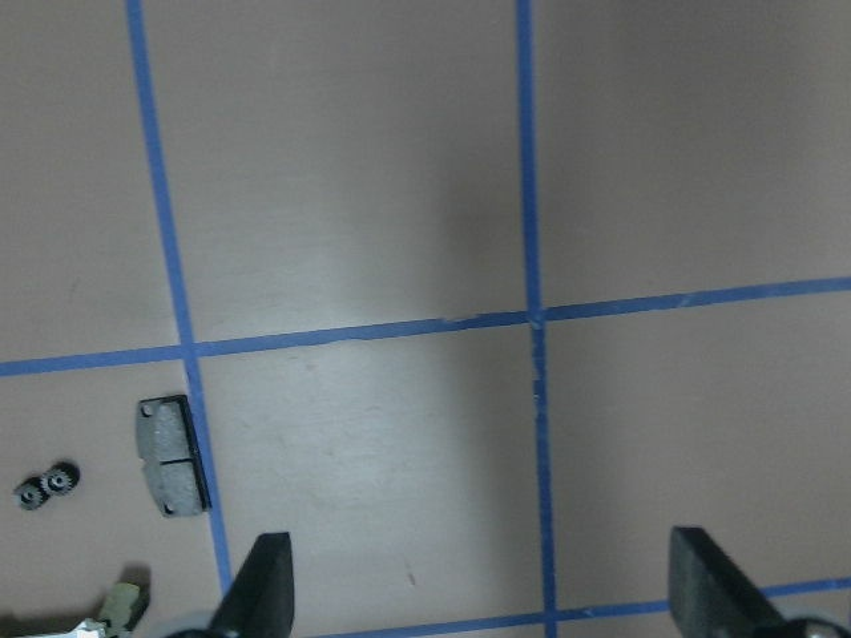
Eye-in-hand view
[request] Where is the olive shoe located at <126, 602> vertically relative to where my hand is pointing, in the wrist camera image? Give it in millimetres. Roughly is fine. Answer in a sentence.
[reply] According to the wrist camera, the olive shoe located at <126, 602> sits relative to the claw's center line at 175 millimetres down.
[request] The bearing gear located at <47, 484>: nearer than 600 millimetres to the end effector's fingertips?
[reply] yep
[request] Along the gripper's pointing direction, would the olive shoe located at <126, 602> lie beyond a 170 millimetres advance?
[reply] yep
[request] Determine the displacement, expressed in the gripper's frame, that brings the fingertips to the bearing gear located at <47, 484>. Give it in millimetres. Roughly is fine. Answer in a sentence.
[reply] The fingertips will meet the bearing gear located at <47, 484> after a gripper-frame move of 284 millimetres left, 88 millimetres down and 262 millimetres forward.
